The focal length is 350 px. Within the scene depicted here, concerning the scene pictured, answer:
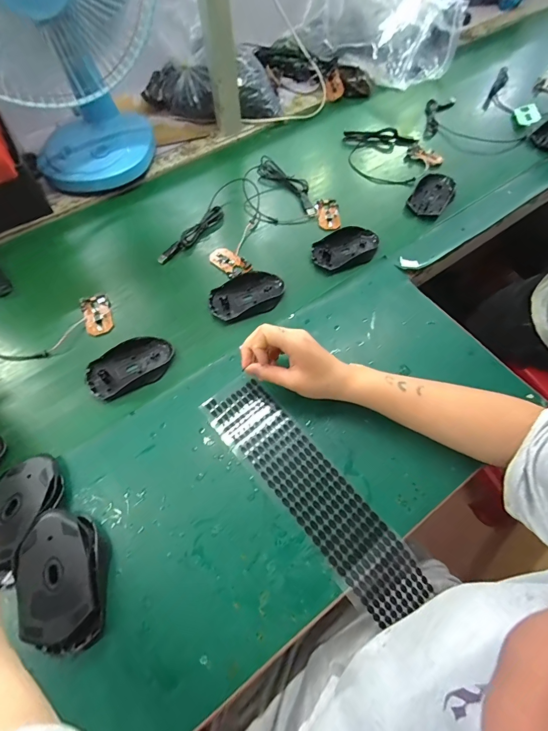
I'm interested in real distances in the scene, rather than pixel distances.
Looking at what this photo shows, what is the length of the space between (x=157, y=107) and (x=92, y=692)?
99.0cm

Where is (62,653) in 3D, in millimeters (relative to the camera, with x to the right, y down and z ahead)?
(-197, 267, 325)

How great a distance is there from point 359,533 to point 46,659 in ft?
1.044

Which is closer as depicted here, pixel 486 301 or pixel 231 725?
pixel 231 725

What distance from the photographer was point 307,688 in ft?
1.201

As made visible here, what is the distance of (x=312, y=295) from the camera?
1.707 feet

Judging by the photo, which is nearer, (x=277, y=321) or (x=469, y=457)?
(x=469, y=457)

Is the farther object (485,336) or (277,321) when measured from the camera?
(485,336)

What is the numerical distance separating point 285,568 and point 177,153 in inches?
29.46

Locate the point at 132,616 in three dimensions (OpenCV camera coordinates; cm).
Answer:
(-13.9, 24.7, 34.4)

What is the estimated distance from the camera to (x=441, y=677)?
23.2 centimetres

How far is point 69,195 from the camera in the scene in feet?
2.099

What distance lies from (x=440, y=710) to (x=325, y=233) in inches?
22.17

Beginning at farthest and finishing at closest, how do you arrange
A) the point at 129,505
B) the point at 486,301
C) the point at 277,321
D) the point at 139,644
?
the point at 486,301, the point at 277,321, the point at 129,505, the point at 139,644

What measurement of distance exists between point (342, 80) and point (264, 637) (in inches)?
39.99

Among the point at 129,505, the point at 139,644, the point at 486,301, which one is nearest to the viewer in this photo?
the point at 139,644

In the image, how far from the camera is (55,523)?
0.353m

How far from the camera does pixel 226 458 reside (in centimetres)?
41.2

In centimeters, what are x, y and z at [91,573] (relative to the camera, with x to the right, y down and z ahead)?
(-17.9, 20.4, 34.3)

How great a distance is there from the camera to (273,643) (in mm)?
334

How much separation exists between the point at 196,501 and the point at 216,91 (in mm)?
725

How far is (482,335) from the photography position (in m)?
0.790

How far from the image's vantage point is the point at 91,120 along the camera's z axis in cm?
63.1
